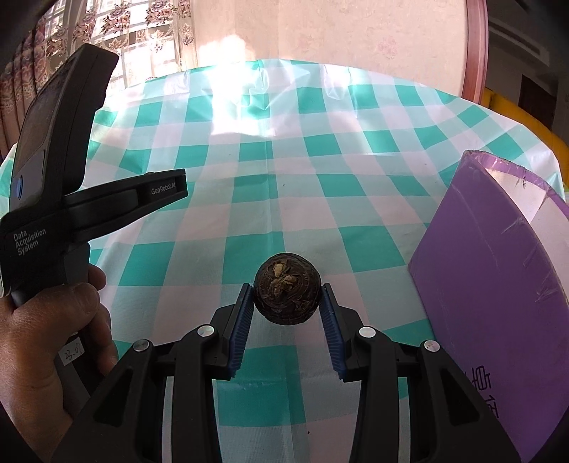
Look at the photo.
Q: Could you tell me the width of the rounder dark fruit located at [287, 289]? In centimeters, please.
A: 3.5 centimeters wide.
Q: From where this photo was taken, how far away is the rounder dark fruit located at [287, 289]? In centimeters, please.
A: That's 10.7 centimeters.
